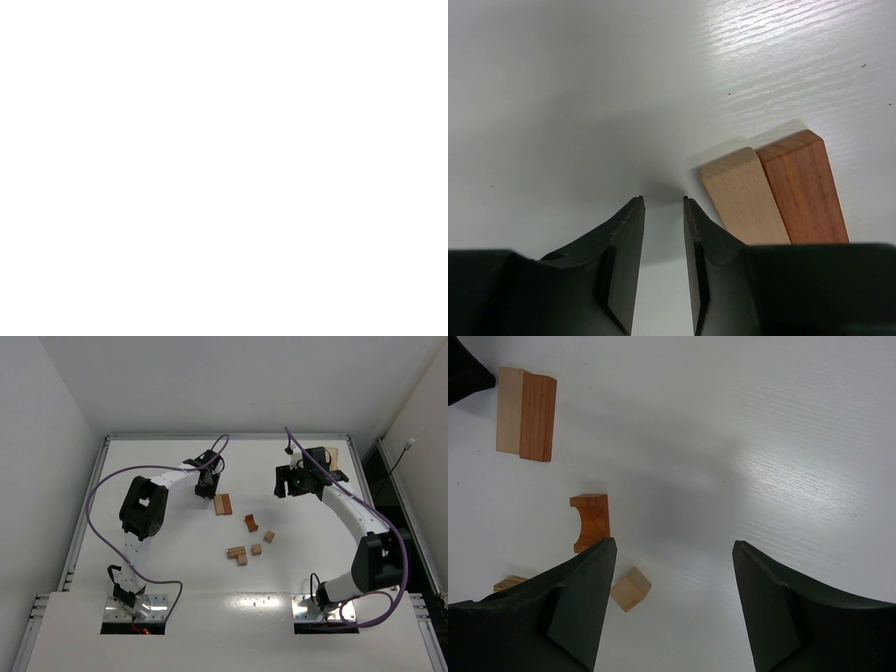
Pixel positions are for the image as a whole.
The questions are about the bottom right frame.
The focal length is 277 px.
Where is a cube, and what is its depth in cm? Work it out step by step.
Pixel: (631, 588)
Edge pixels: (616, 602), (645, 577)
Size in the image = √((645 - 616)² + (602 - 577)²) = 38 px
Real size ≈ 4.0 cm
Distance from the camera = focal length × real size / size in the image = 277 × 4.0 / 38 = 29.2 cm
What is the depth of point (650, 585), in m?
0.309
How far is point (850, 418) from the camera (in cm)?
25.3
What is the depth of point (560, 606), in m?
0.079
